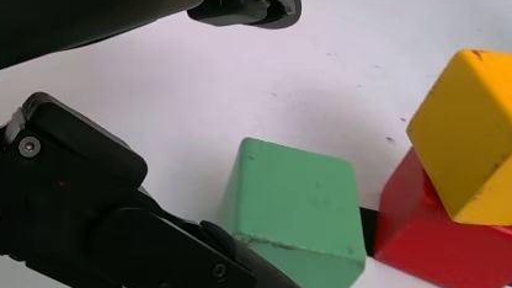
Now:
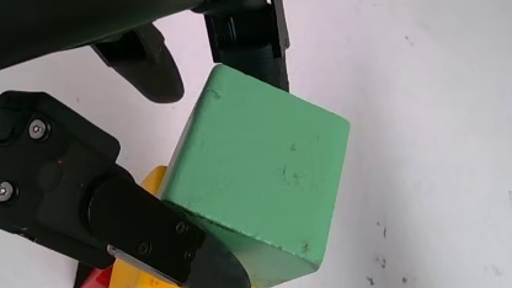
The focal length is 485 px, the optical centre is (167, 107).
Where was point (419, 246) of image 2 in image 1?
out of view
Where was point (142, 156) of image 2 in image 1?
[355, 129]
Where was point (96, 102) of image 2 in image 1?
[290, 94]
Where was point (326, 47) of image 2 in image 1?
[455, 7]
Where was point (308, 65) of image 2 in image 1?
[449, 25]
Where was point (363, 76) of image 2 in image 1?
[502, 23]
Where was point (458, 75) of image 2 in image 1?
out of view
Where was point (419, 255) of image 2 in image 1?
out of view
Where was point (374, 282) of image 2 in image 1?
out of view
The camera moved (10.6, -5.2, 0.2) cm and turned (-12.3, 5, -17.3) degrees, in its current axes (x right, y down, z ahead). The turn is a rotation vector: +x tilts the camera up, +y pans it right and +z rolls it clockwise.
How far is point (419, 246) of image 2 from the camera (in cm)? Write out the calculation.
Match in image 1: out of view, so can't triangulate
Depth by eye ≈ 37.2 cm
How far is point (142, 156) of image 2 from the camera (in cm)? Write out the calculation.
Match in image 1: (355, 129)
Lens distortion: small
Without the rotation = (355, 129) rotated by (12.3, -5, 17.3) degrees = (309, 74)
Shift in x = 309 - 142 = 167 px
Pixels from centre = 309 - 167 = 142 px
Depth = (focal length · move right - pixels from centre · move ahead) / shift = (485 · 10.6 - 142 · 0.2) / 167 = (5141 - 28.4) / 167 = 5112.6 / 167 = 30.6 cm
